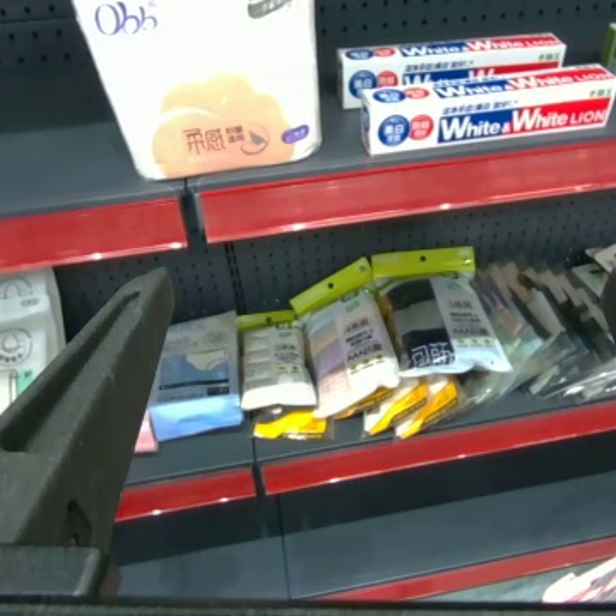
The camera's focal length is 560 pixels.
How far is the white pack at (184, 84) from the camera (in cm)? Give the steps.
Real size ≈ 15.2 cm
Opposite edges: (107, 90), (317, 76)
Apparent size = √((317 - 107)² + (90 - 76)²) = 210 px
Distance from the camera = focal length × real size / apparent size = 560 × 15.2 / 210 = 40.5 cm
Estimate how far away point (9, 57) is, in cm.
61.7
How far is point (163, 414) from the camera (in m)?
0.750
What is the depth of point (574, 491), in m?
1.089
